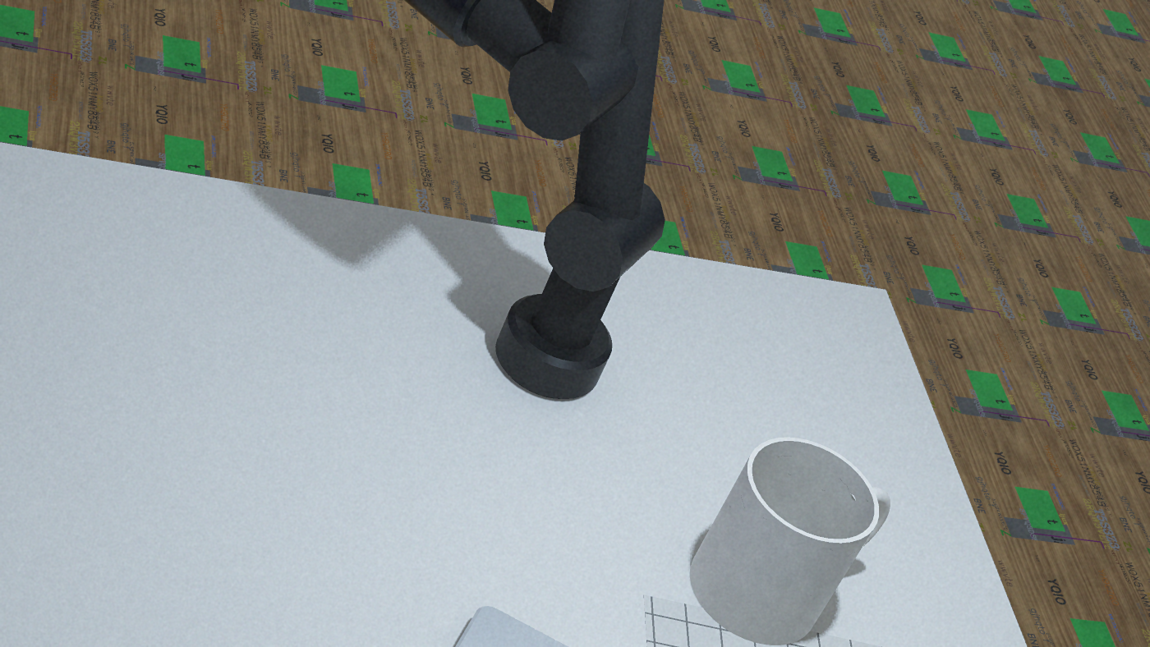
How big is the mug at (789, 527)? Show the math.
Actual size: about 12.8 cm
Edge pixels: (722, 626), (840, 455)
Apparent size = sqrt((840 - 722)^2 + (626 - 455)^2) = 208 px
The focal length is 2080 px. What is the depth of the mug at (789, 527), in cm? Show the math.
Depth = focal length * actual size / apparent size = 2080 * 12.8 / 208 = 128.0 cm
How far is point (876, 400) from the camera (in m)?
1.51
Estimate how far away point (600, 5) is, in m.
1.21
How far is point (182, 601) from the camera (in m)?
1.16
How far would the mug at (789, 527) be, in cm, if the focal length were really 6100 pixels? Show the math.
Depth = focal length * actual size / apparent size = 6100 * 12.8 / 208 = 375.4 cm
